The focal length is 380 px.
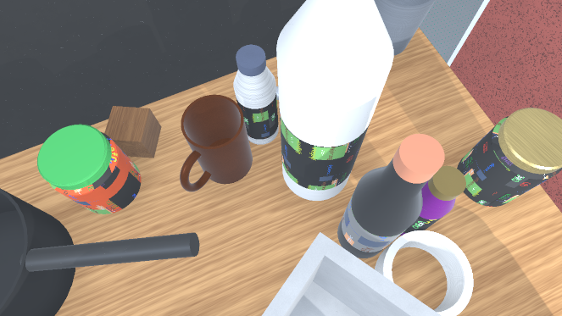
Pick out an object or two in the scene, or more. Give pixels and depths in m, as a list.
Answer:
- jar (89, 169): 0.397 m
- block (134, 130): 0.474 m

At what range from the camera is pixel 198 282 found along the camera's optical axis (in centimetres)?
44.2

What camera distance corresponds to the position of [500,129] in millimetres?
393

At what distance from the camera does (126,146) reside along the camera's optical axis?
0.482m

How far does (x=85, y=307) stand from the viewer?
43.4 centimetres

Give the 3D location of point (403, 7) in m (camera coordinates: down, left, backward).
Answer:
(-0.186, -0.152, -0.470)

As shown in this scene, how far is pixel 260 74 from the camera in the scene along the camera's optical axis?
39.8cm

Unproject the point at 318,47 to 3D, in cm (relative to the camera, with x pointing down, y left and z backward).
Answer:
(-7.3, -2.5, -25.1)

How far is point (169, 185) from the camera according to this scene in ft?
1.619

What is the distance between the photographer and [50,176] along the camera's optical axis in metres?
0.395

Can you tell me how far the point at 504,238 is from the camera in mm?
455

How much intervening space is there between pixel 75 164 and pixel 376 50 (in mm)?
323

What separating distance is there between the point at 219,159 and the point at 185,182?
4.5 centimetres
